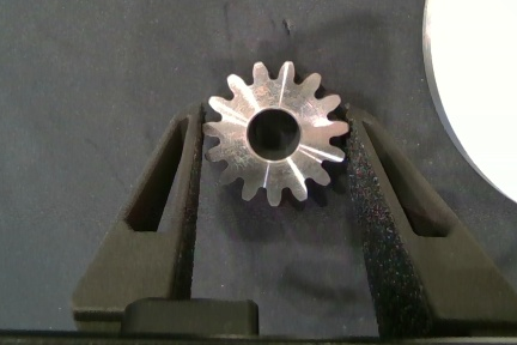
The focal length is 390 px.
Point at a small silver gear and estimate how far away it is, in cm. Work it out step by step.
Pixel: (269, 159)
Endpoints: (275, 79), (275, 205)
Span in pixels = 205 − 79 = 126 px
Actual span ≈ 3.8 cm
Distance from the camera = focal length × actual span / span in pixels = 390 × 3.8 / 126 = 11.8 cm
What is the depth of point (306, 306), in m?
0.144
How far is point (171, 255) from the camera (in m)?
0.071
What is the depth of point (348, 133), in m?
0.119
